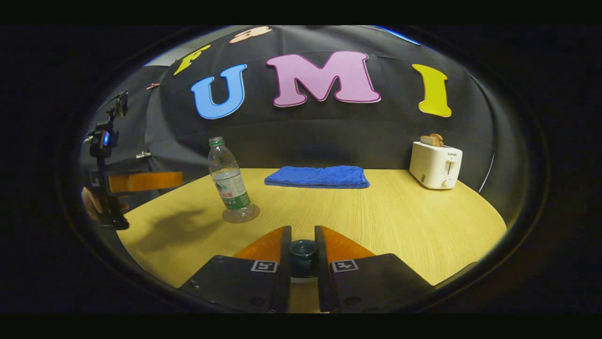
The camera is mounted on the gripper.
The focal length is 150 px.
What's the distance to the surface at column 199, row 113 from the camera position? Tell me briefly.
Estimated at 59.1 centimetres.
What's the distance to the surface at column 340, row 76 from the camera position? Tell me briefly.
Estimated at 40.6 centimetres.
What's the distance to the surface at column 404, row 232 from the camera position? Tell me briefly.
Estimated at 22.8 centimetres.
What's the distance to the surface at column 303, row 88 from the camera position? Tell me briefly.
Estimated at 46.3 centimetres.
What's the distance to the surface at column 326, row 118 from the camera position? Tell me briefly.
Estimated at 51.8 centimetres.
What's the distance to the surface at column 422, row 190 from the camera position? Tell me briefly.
Estimated at 37.8 centimetres.
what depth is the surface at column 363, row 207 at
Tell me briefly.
About 34.9 centimetres from the camera.
